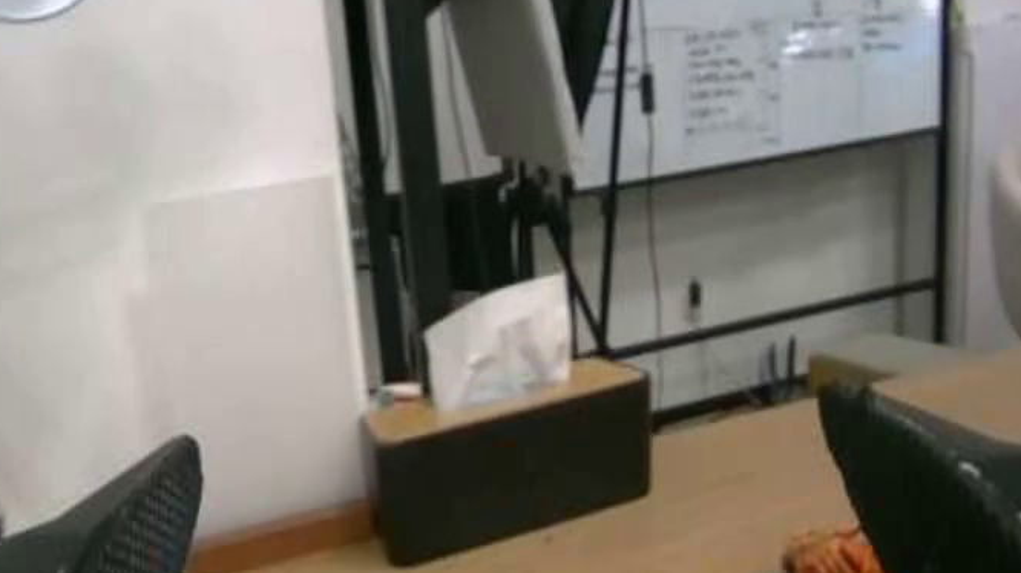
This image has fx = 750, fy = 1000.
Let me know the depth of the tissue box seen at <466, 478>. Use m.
0.578 m
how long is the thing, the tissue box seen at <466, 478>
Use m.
0.228 m
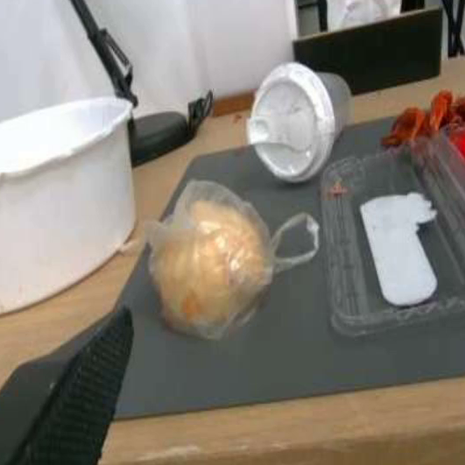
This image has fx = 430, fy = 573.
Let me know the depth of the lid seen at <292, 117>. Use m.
0.422 m
